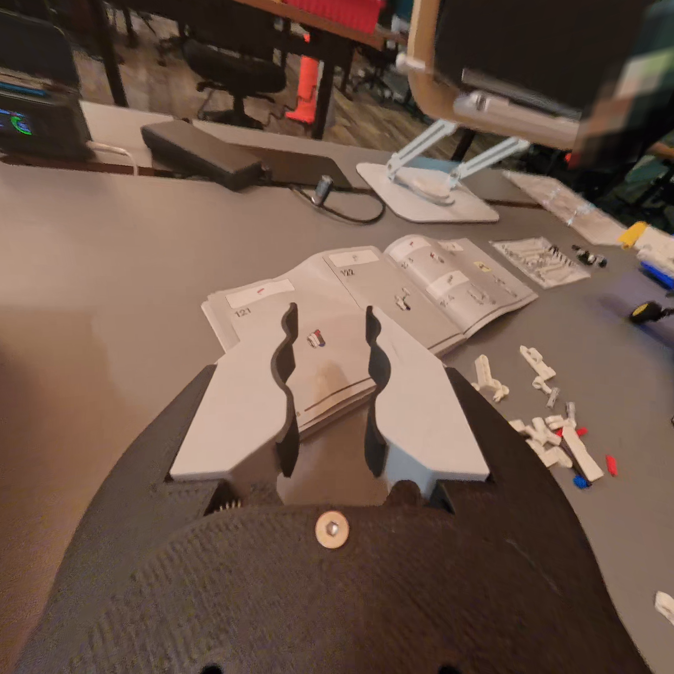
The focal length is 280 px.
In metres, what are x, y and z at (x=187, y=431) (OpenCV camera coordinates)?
(-0.038, 0.024, 0.072)

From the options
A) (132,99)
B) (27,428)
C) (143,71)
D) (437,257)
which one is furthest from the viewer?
(143,71)

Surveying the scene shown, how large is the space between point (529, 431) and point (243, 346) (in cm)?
22.9

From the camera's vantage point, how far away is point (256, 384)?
86mm

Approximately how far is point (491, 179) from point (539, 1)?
15.27 inches

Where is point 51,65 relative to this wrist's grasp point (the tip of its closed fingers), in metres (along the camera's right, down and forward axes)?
(-0.267, -0.240, 0.112)

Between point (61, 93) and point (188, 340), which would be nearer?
point (188, 340)

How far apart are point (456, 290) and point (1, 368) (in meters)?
0.330

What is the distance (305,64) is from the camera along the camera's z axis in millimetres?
2295

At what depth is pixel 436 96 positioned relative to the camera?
28.0cm

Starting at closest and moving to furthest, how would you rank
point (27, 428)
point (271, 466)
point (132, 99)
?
1. point (271, 466)
2. point (27, 428)
3. point (132, 99)

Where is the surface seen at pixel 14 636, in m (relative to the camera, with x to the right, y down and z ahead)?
(-0.120, 0.111, 0.105)

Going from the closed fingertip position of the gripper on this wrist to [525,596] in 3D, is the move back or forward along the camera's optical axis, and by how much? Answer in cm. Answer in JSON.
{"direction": "back", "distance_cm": 11.0}

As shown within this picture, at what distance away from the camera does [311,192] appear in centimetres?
37.6

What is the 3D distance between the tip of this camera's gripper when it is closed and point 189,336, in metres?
0.115

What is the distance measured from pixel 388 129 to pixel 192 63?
2373mm

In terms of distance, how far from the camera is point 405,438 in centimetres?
7.1

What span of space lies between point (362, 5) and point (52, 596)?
1.854 meters

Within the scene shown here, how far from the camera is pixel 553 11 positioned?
28.1cm

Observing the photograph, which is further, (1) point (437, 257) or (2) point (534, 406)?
(1) point (437, 257)

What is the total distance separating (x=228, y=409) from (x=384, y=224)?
0.353m

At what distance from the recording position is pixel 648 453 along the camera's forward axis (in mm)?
244

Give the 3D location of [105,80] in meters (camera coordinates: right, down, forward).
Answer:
(-1.642, -1.816, 2.005)

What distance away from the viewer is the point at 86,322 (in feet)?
0.608

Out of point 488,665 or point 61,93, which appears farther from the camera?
point 61,93

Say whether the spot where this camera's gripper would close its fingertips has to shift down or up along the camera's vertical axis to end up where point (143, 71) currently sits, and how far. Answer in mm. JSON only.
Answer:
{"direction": "up", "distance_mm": 2233}

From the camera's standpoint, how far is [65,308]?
0.188 meters
